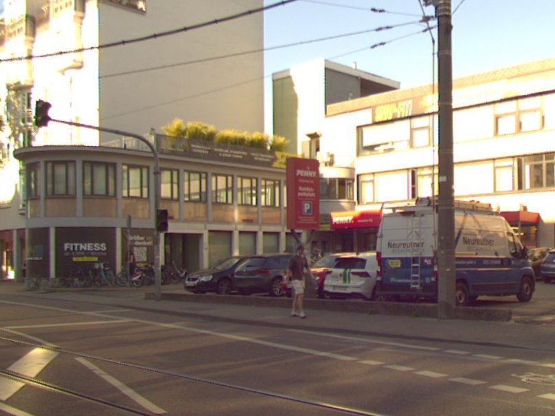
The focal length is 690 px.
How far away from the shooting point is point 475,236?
17.3m

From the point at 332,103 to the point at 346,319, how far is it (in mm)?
34346

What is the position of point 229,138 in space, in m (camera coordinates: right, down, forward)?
(-2.58, -3.86, 40.31)

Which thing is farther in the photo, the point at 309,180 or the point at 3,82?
the point at 3,82

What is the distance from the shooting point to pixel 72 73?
1673 inches

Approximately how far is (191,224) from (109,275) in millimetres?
10755

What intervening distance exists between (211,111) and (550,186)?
18.7 meters

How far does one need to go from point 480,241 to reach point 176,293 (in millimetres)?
8406

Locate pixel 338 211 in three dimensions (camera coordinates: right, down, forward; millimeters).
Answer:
(3993, 261, 44510)

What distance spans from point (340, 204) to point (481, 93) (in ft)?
33.8

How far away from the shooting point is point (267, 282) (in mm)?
20363

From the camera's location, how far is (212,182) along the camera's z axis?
3900 centimetres

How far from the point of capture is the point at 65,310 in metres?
14.1

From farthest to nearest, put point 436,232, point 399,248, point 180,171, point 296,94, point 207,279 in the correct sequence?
point 296,94 → point 180,171 → point 207,279 → point 399,248 → point 436,232

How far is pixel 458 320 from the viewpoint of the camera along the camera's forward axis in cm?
1105

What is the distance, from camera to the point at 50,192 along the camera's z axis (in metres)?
34.5

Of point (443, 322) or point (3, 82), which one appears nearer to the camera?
point (443, 322)

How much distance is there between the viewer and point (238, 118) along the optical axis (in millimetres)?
40677

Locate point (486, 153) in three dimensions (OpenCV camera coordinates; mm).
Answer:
(11439, -2905, 36612)

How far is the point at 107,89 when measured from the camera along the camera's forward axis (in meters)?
41.7

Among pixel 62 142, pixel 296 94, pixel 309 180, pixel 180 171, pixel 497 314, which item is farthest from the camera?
pixel 296 94

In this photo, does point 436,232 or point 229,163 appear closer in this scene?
point 436,232

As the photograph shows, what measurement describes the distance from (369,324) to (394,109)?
32040mm
